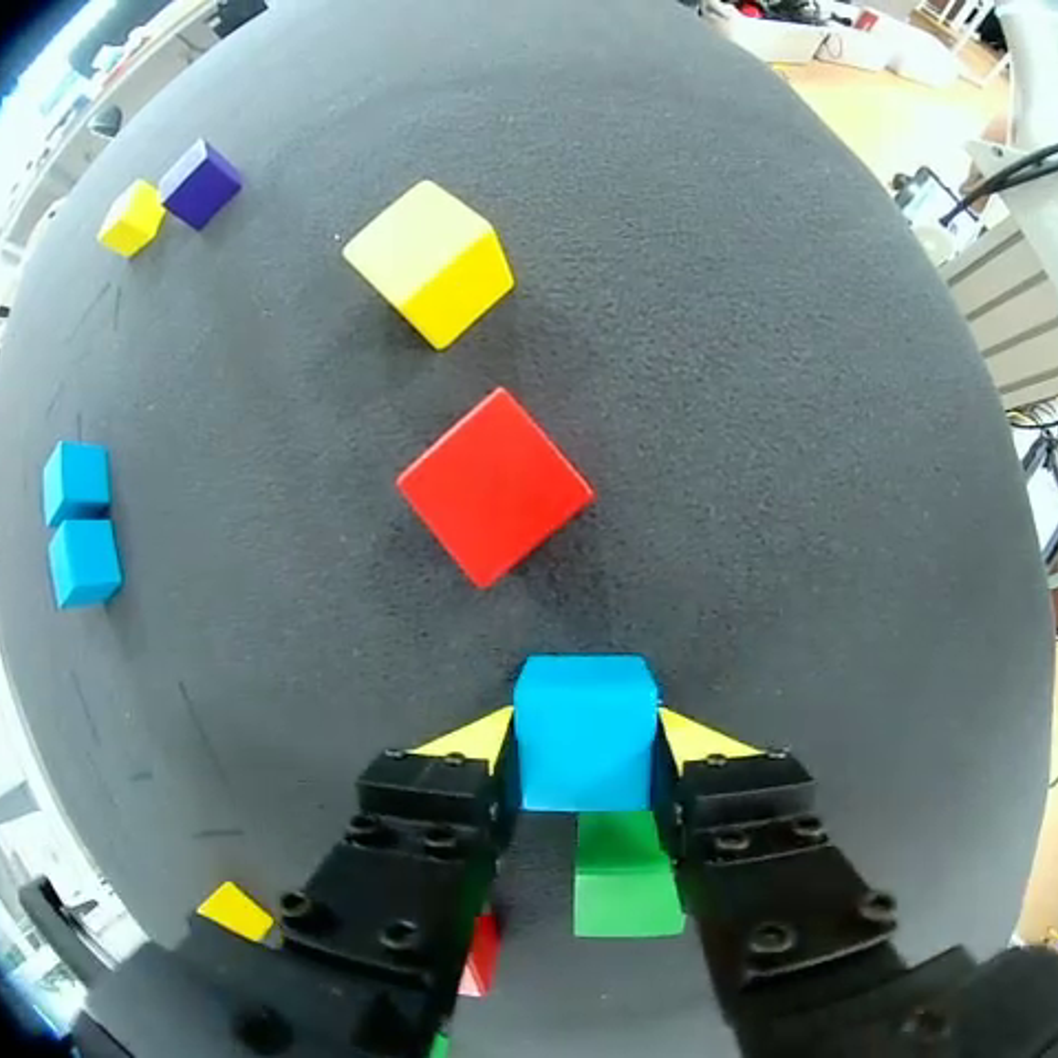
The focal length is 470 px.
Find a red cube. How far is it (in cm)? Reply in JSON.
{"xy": [494, 486], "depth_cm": 9.0}
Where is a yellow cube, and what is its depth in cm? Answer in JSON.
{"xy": [428, 261], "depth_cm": 8.8}
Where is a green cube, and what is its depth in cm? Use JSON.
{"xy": [629, 873], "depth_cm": 9.0}
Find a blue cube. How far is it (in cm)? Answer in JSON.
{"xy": [585, 728], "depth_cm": 9.5}
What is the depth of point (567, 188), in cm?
11.7
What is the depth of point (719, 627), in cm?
11.8
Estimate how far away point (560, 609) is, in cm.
12.0
